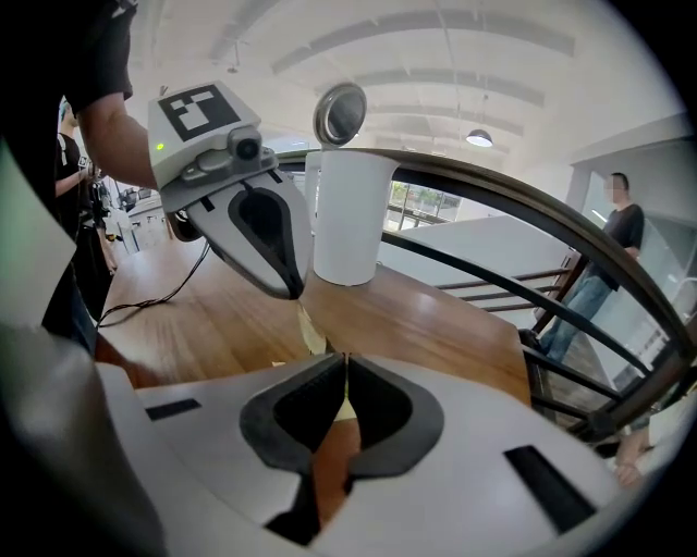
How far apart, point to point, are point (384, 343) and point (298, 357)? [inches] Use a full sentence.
The actual distance between point (384, 343) and point (298, 357) is close to 4.7 inches.

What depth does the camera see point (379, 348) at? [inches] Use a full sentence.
Point (379, 348) has a depth from the camera of 8.3 inches.

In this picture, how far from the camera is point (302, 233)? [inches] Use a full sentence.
From the lens, point (302, 233) is about 5.1 inches away.

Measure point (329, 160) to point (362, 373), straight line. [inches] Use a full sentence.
The 3D distance between point (329, 160) and point (362, 373) comes to 11.1 inches.

